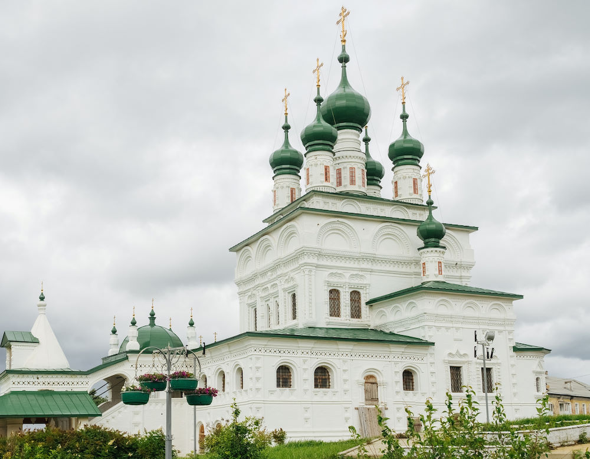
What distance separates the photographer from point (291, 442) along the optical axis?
2066cm

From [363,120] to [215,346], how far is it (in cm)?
1256

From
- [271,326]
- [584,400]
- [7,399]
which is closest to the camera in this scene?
[7,399]

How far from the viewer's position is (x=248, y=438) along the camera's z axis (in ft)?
47.6

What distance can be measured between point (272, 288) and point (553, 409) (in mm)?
19086

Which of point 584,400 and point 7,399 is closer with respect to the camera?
point 7,399

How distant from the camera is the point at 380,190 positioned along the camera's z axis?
3409 cm

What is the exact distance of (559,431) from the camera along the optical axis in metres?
14.8

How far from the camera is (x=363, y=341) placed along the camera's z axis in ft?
78.0

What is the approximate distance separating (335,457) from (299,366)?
351 inches

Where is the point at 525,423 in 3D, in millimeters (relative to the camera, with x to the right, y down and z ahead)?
(6210, 5224, 19484)

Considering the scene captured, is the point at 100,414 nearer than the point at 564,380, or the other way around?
the point at 100,414

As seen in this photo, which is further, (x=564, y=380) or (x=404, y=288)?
(x=564, y=380)

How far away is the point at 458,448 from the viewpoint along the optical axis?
26.1ft

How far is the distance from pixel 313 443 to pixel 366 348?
4.92 meters

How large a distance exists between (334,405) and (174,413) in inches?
250

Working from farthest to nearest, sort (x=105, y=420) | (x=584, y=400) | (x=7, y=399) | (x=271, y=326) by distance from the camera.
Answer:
(x=584, y=400) > (x=271, y=326) > (x=105, y=420) > (x=7, y=399)

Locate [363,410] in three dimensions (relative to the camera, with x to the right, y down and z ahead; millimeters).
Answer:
(2189, 5827, 23219)

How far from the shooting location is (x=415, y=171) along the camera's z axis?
105 feet

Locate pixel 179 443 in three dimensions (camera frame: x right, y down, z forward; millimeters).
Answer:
(-4138, 7695, 25938)

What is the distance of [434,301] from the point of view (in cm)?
2523

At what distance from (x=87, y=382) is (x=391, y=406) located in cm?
972

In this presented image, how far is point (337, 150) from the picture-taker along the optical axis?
1214 inches
